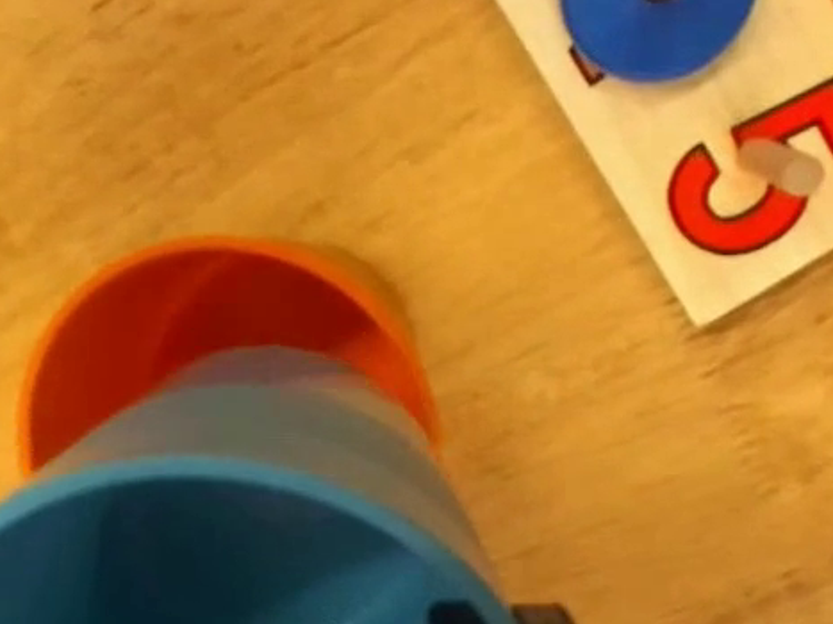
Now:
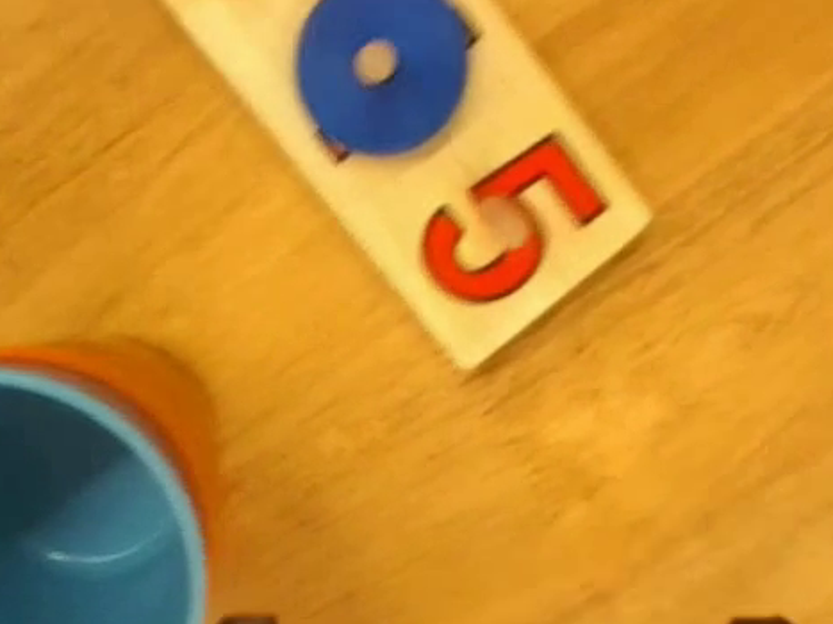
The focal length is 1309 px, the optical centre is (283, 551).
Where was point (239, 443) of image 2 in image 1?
[434, 375]
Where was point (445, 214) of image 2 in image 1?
[700, 154]
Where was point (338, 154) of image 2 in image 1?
[590, 75]
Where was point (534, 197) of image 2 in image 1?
[802, 145]
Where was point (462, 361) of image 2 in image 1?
[694, 315]
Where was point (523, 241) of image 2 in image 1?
[783, 192]
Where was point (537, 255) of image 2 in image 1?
[796, 210]
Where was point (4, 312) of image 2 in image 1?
[201, 208]
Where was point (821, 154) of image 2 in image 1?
out of view
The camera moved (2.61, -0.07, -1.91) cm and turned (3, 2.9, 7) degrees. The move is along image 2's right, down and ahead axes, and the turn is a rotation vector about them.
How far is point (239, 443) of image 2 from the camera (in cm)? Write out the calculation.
In image 1: (434, 375)
Lens distortion: small
With the camera's turn undone = (434, 375) rotated by (-3, -2.9, -7) degrees = (349, 432)
Parallax in x = 349 − 239 = 110 px
Pixels from centre = 349 − 283 = 66 px
Depth = (focal length × move right − pixels from centre × move ahead) ÷ parallax = (1309 × 2.61 − 66 × (-1.91)) ÷ 110 = (3416.49 − (-126.06)) ÷ 110 = 3542.55 ÷ 110 = 32.2 cm
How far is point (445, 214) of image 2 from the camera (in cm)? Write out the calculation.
In image 1: (700, 154)
Lens distortion: small
With the camera's turn undone = (700, 154) rotated by (-3, -2.9, -7) degrees = (577, 190)
Parallax in x = 577 − 445 = 132 px
Pixels from centre = 577 − 283 = 294 px
Depth = (focal length × move right − pixels from centre × move ahead) ÷ parallax = (1309 × 2.61 − 294 × (-1.91)) ÷ 132 = (3416.49 − (-561.54)) ÷ 132 = 3978.03 ÷ 132 = 30.1 cm
